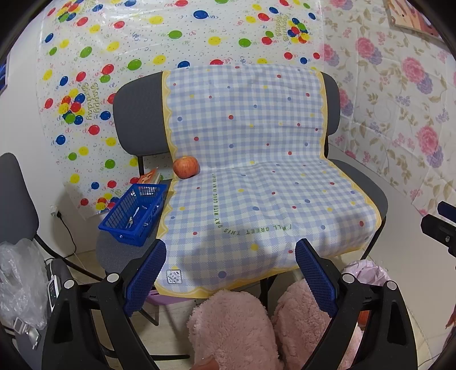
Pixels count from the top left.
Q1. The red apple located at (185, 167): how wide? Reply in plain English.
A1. Looks like 8.2 cm.

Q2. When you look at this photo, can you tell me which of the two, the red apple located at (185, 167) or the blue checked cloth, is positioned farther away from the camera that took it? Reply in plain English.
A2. the red apple

